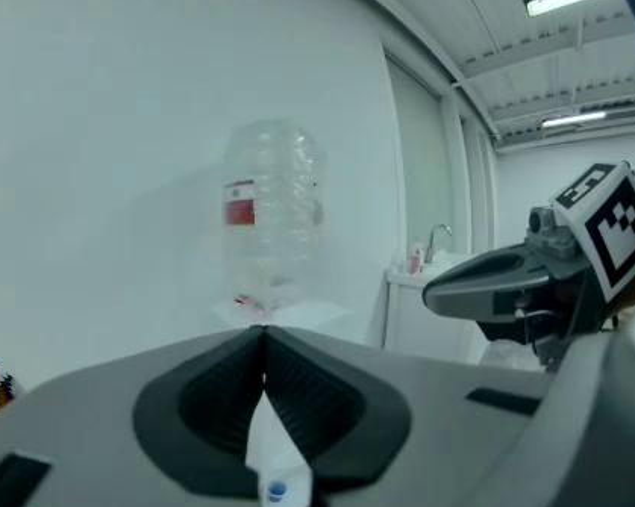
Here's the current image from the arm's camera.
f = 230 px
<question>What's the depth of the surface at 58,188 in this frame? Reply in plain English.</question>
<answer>The image puts the surface at 58,188 at a depth of 327 millimetres.</answer>
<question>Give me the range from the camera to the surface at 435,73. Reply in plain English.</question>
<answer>The depth of the surface at 435,73 is 1992 millimetres.</answer>
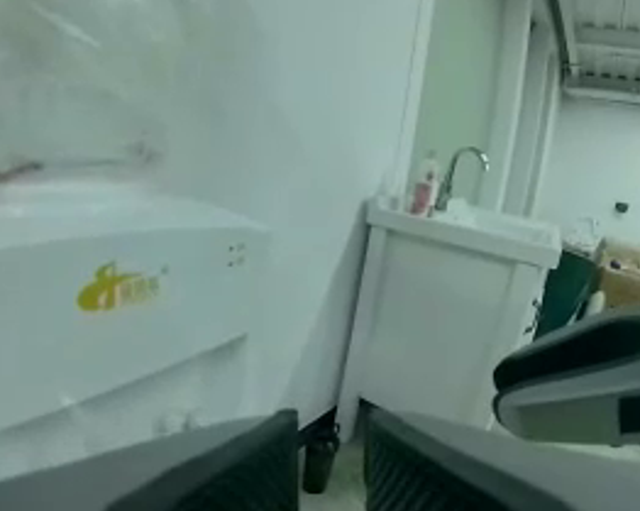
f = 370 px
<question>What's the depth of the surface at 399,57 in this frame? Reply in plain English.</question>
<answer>The image puts the surface at 399,57 at a depth of 968 millimetres.</answer>
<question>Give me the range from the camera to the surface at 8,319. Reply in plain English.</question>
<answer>The depth of the surface at 8,319 is 156 millimetres.</answer>
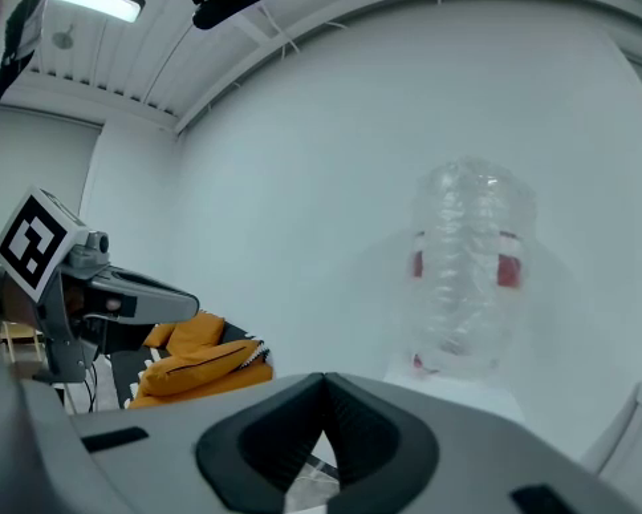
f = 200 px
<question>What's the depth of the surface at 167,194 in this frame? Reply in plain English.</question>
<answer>The image puts the surface at 167,194 at a depth of 1944 millimetres.</answer>
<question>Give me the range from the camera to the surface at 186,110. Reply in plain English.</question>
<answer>The depth of the surface at 186,110 is 1897 millimetres.</answer>
